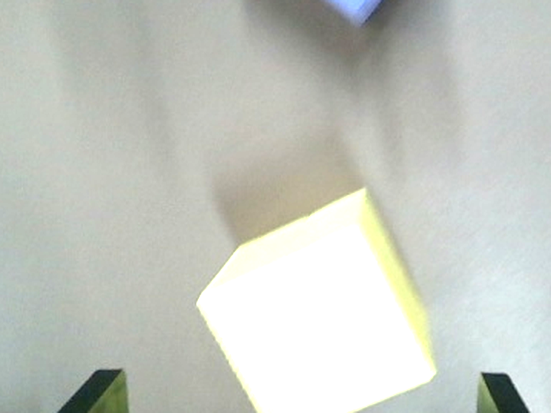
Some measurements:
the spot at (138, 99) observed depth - 26.1 cm
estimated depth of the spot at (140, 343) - 28.7 cm
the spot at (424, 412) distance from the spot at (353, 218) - 11.5 cm
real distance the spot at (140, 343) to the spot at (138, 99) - 11.3 cm
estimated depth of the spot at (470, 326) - 25.8 cm
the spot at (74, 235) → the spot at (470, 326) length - 18.2 cm
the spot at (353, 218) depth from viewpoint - 21.1 cm
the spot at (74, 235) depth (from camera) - 28.0 cm
